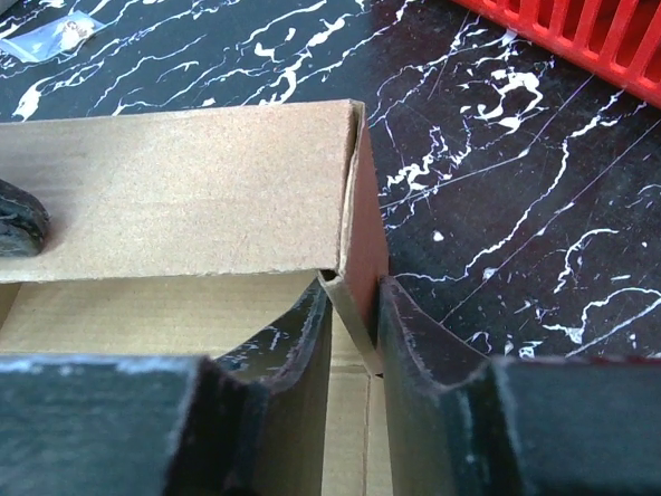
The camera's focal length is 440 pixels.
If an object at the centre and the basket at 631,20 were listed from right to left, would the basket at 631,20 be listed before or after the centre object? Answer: Before.
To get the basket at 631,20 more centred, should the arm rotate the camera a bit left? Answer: No.
